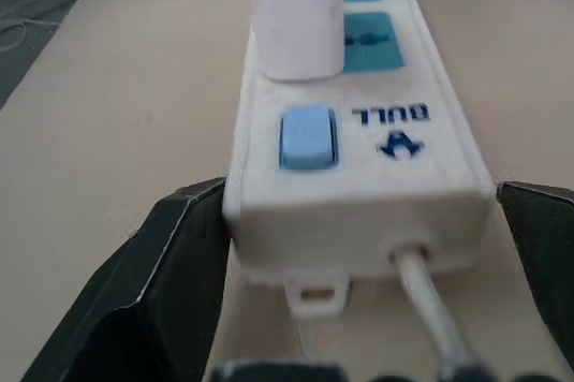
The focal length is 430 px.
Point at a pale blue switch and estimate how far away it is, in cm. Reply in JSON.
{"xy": [308, 126], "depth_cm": 9.4}
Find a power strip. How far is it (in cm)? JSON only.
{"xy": [358, 165], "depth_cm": 8.9}
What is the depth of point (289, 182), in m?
0.09
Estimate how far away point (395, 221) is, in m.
0.09
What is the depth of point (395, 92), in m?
0.10
